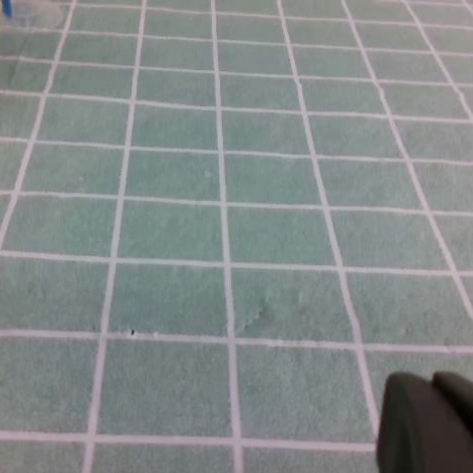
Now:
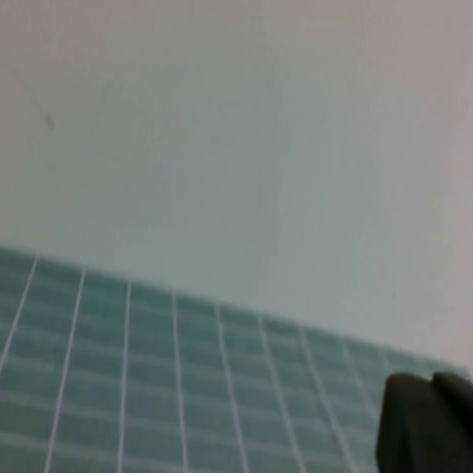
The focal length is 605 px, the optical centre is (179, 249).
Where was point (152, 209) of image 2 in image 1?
out of view
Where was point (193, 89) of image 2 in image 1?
out of view
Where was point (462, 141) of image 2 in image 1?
out of view
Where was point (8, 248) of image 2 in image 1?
out of view
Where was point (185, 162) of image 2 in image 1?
out of view
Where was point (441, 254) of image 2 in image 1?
out of view
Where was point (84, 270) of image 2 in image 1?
out of view
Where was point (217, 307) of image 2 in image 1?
out of view
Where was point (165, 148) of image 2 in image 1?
out of view
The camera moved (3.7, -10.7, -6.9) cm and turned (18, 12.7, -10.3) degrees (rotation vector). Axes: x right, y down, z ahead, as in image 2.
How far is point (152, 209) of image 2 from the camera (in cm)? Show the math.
In image 1: out of view, so can't triangulate
Estimated depth ~ 60.2 cm
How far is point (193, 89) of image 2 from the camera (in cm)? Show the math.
In image 1: out of view, so can't triangulate
Estimated depth ~ 54.3 cm
